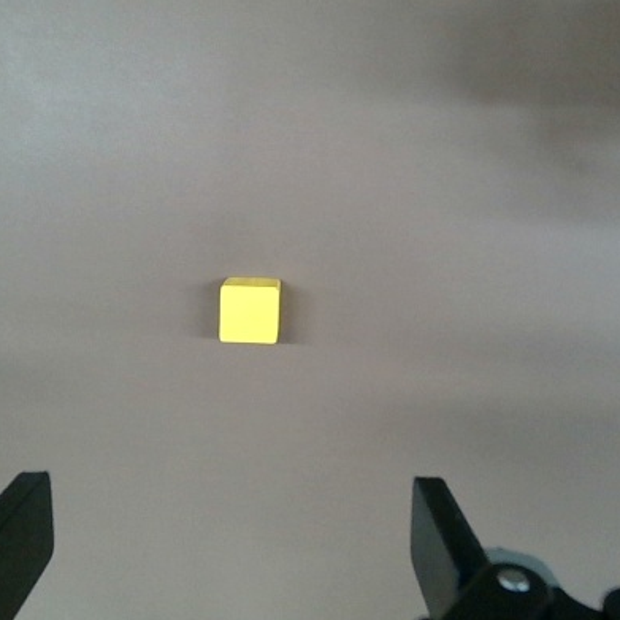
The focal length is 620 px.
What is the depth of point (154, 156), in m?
0.559
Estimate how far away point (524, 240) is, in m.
0.556
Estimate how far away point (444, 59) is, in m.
0.537
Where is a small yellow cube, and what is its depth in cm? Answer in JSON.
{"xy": [249, 311], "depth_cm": 51.9}
